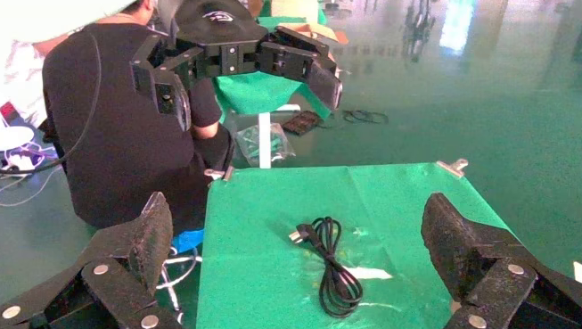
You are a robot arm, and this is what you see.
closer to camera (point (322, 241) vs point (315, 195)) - Point (322, 241)
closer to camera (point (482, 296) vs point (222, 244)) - Point (482, 296)
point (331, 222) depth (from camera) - 30.4 in
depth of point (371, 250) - 28.4 in
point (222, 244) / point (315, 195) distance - 9.6 in
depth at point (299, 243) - 28.7 in
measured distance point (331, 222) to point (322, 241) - 2.0 in
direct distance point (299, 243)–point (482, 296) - 25.6 in
